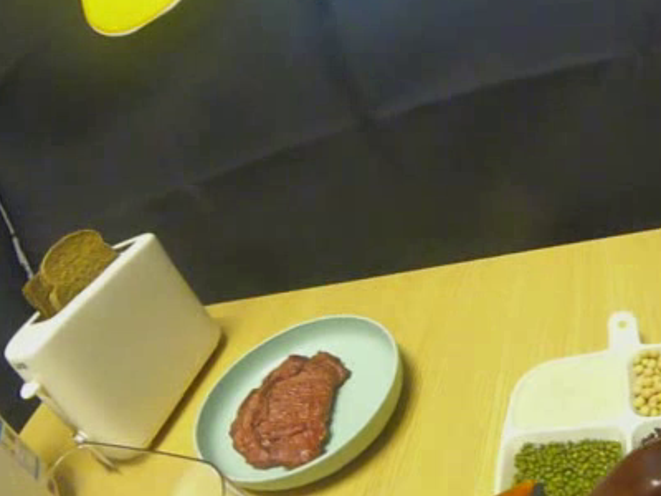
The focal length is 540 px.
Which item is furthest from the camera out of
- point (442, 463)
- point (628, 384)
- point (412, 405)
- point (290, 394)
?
point (290, 394)

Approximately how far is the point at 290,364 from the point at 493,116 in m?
0.338

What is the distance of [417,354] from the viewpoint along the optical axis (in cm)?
44.4

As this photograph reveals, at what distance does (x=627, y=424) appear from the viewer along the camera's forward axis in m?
0.258

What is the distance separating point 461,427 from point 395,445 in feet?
0.173

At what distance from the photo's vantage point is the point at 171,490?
328 millimetres

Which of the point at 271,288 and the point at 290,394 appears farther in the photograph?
the point at 271,288

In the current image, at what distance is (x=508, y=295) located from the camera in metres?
0.458

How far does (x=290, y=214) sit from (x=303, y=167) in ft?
0.244

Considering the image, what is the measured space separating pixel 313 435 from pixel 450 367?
12.8cm

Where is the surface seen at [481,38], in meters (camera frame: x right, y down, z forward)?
(0.131, -0.236, 0.475)

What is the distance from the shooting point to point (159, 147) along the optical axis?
73.4 centimetres

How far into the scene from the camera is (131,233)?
84.8 cm

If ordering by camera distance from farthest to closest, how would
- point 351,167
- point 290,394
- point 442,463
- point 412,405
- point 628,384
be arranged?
point 351,167, point 290,394, point 412,405, point 442,463, point 628,384

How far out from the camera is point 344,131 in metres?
0.593

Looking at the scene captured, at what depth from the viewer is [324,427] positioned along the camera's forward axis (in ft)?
1.318

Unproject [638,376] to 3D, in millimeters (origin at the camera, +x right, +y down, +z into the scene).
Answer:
(194, 98, 291)

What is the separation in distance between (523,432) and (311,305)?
363 millimetres

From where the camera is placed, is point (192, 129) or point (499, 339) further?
point (192, 129)

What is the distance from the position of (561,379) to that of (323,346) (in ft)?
0.804

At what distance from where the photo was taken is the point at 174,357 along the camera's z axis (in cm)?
55.7

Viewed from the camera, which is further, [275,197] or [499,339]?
[275,197]

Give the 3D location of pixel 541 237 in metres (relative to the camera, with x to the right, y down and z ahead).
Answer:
(0.230, -0.014, 0.546)
